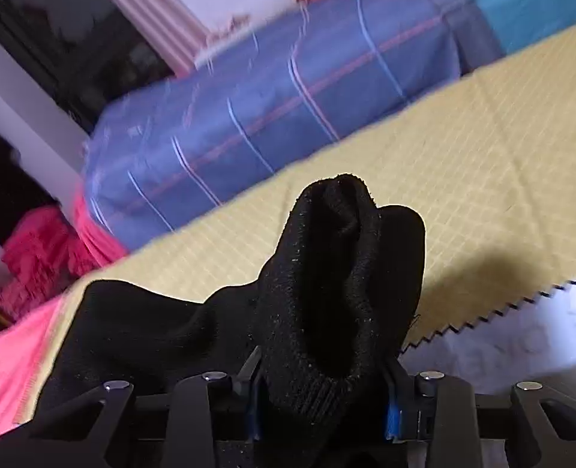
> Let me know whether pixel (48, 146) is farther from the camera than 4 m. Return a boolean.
false
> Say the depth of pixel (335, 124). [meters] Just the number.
0.87
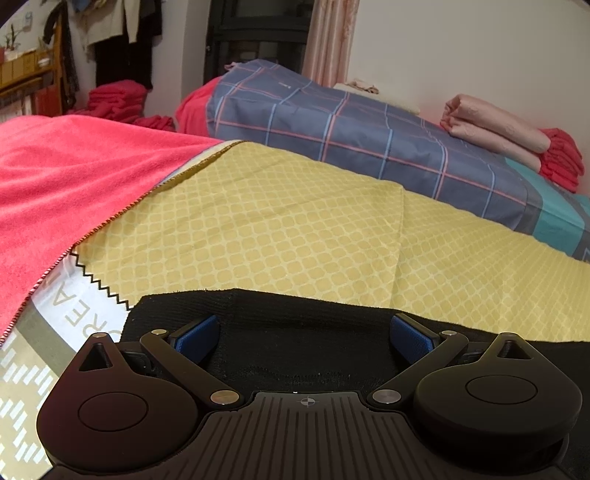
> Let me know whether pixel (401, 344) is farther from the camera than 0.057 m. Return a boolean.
true
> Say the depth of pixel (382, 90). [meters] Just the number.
1.12
